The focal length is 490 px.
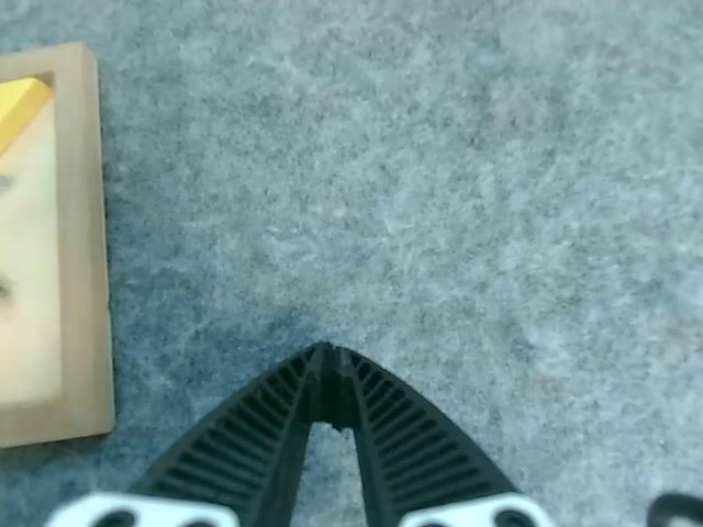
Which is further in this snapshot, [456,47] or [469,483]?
[456,47]

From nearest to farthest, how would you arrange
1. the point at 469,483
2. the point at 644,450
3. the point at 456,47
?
the point at 469,483
the point at 644,450
the point at 456,47

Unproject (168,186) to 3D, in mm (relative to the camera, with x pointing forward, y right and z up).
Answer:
(154, -61, 24)

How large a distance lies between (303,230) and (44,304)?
0.081 m

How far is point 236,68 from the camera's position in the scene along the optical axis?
0.524ft

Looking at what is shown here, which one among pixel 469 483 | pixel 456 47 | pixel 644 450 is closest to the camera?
pixel 469 483

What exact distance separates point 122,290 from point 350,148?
0.081 meters

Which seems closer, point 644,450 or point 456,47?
point 644,450

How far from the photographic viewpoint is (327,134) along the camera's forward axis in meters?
0.153

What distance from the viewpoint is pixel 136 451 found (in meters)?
0.139

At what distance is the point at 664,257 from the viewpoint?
5.39 inches

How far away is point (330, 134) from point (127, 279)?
75 millimetres

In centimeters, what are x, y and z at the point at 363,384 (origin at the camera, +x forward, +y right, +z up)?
(10.8, 0.0, -2.6)

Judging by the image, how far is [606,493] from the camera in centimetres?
12.7

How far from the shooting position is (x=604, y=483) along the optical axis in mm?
127

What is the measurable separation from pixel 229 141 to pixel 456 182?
0.235ft

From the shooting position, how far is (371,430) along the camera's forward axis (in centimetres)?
9.5

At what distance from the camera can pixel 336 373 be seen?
0.380 ft

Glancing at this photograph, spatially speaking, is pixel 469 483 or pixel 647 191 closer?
pixel 469 483

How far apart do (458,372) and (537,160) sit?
6.6 centimetres

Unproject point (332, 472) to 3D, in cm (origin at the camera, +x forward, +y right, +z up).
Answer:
(13.4, -0.9, -5.6)

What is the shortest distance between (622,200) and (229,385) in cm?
12.3

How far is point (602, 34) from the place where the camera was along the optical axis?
5.93 inches
